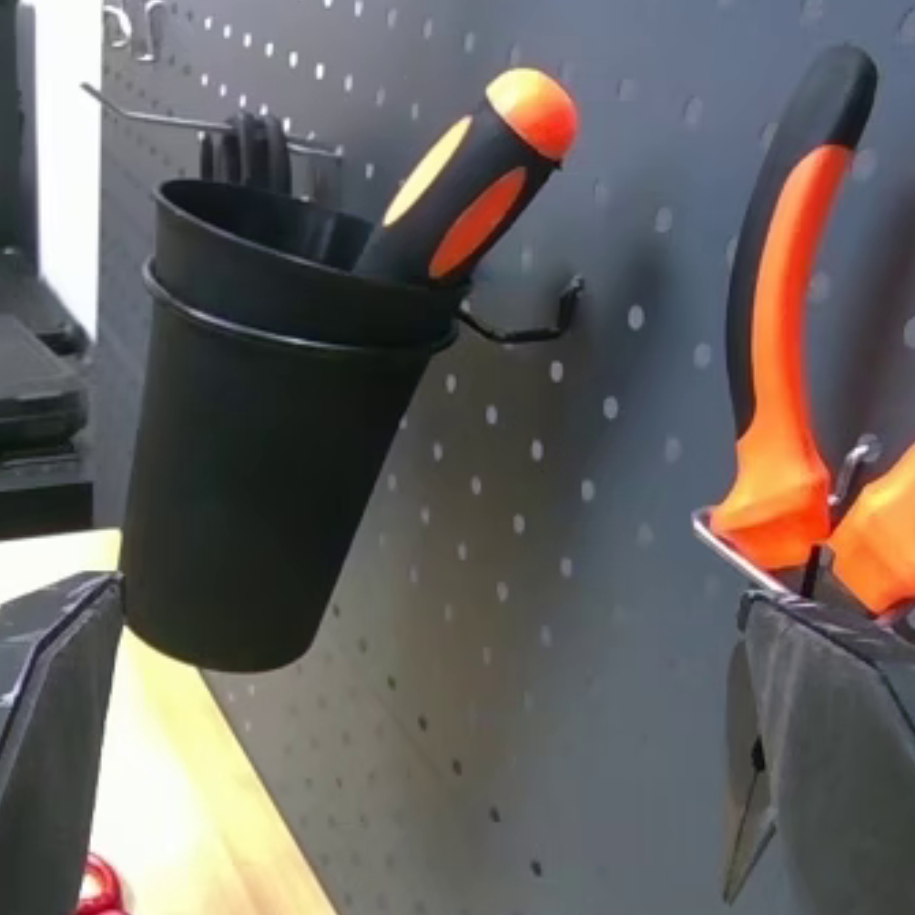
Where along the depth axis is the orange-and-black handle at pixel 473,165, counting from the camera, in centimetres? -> In this image, the depth of the orange-and-black handle at pixel 473,165 is roughly 23.1 centimetres.
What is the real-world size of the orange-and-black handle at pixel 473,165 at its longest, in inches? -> The longest side of the orange-and-black handle at pixel 473,165 is approximately 2.1 inches.
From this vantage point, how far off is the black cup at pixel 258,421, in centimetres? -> The black cup at pixel 258,421 has a depth from the camera of 26.2 centimetres.
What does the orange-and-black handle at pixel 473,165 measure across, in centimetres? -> From the image, the width of the orange-and-black handle at pixel 473,165 is estimated at 2.4 centimetres.
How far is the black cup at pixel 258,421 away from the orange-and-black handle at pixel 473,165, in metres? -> Straight-line distance, the black cup at pixel 258,421 to the orange-and-black handle at pixel 473,165: 0.077 metres.
